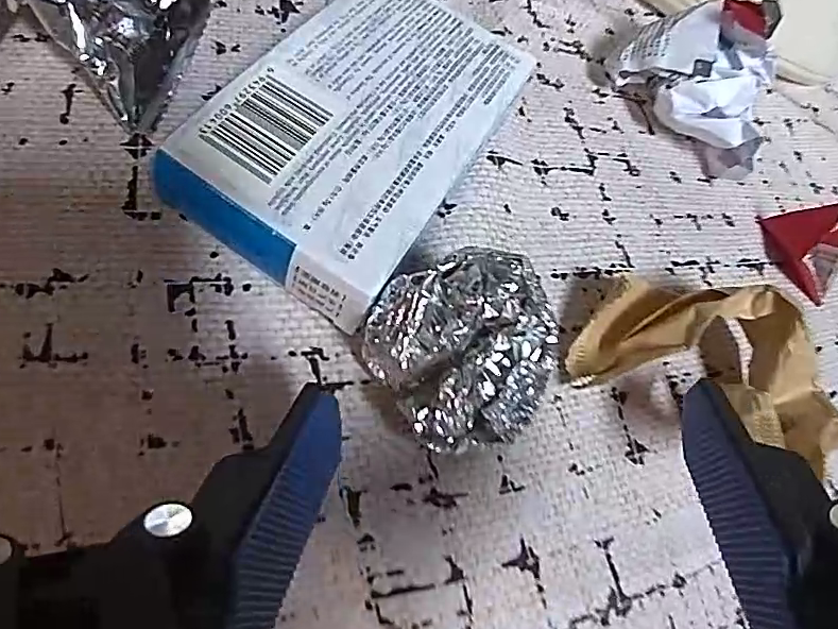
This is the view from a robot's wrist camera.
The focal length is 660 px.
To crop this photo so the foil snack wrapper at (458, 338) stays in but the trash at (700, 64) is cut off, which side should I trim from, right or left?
Right.
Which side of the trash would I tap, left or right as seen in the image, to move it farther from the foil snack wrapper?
Left.
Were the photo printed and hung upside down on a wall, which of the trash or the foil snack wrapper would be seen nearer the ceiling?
The foil snack wrapper.
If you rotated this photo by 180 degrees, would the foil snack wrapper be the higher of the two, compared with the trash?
Yes.
